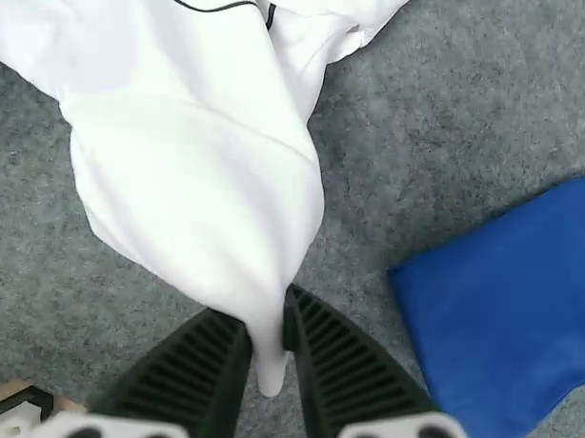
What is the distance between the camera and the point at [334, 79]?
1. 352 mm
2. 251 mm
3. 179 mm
2
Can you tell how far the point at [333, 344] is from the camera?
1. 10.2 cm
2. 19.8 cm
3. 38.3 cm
1
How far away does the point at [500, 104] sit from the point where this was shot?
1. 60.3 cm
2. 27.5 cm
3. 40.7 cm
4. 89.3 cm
2
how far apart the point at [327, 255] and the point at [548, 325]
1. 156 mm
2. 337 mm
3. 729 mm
1
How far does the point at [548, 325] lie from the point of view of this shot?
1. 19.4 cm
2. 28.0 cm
2
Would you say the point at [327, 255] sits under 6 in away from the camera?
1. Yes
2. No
2
